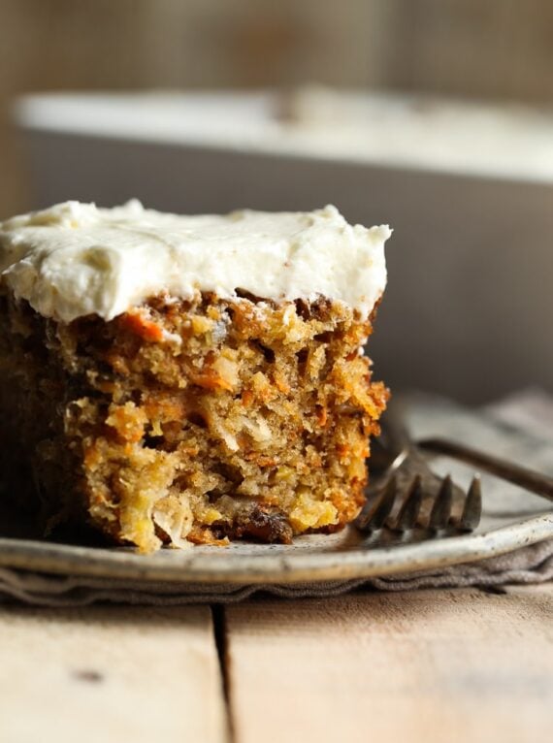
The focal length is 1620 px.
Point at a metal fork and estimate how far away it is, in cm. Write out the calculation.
Location: (413, 489)
Opposite edges: (372, 453), (471, 531)
Size in the image = sqrt((471 - 372)^2 + (531 - 453)^2) = 126 px
Physical size: about 2.5 cm
Distance from the camera = focal length * physical size / size in the image = 1620 * 2.5 / 126 = 32.1 cm
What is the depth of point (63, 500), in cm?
30.6
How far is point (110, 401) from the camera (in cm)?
29.4
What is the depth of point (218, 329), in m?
0.299
